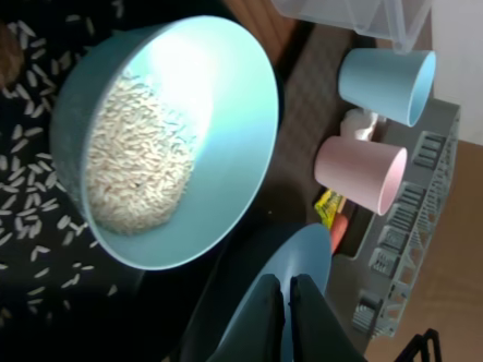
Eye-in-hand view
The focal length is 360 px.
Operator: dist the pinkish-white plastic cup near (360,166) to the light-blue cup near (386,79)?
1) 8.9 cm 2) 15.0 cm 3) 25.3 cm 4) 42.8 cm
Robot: 1)
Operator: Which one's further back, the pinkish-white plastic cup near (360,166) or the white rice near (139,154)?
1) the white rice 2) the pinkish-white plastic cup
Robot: 2)
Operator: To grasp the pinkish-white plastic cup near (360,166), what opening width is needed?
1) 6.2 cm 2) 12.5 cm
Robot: 1)
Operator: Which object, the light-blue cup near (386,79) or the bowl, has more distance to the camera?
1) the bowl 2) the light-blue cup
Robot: 2)
